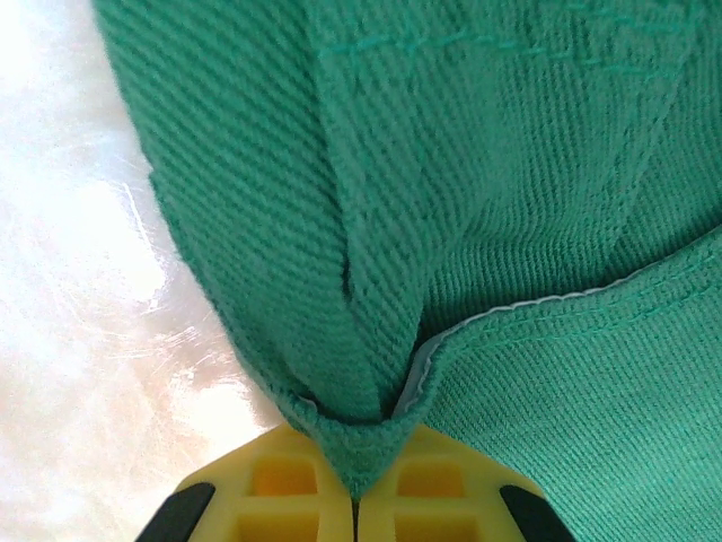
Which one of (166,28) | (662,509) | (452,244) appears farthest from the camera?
(662,509)

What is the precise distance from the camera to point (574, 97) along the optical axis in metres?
0.072

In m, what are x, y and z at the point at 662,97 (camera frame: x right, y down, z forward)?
(0.052, -0.030, 0.074)

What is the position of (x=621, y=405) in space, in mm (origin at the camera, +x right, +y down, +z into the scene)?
(59, 29, 97)

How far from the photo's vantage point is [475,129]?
67mm

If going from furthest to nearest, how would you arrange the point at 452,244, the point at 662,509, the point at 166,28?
the point at 662,509 → the point at 452,244 → the point at 166,28

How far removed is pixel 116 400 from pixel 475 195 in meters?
0.079

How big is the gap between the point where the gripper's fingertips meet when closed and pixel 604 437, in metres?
0.055

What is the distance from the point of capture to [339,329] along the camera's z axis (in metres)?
0.065

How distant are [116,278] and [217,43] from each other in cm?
4.7

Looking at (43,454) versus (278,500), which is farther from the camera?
(43,454)

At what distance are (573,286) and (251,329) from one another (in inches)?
2.45

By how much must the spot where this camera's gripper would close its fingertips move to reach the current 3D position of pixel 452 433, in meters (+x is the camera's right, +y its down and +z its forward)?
(0.020, -0.001, 0.000)

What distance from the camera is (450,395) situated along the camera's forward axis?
0.301 feet

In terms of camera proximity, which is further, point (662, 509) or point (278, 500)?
point (662, 509)

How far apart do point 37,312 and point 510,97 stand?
0.090m

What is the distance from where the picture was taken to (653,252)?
8.7 cm

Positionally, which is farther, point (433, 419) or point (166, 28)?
point (433, 419)

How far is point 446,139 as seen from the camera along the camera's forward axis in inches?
2.52

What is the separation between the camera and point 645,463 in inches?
4.03

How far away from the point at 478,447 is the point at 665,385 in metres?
0.043

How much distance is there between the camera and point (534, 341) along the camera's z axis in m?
0.090

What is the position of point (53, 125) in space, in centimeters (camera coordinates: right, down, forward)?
(-4.8, -2.4, 7.0)

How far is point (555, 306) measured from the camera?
86 mm

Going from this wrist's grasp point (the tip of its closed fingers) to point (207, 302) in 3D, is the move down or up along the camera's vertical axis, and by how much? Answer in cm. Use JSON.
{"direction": "up", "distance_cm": 2.9}

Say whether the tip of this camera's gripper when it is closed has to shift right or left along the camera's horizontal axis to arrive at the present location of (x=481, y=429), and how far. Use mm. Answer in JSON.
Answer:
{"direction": "right", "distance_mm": 26}

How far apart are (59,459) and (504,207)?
102 millimetres
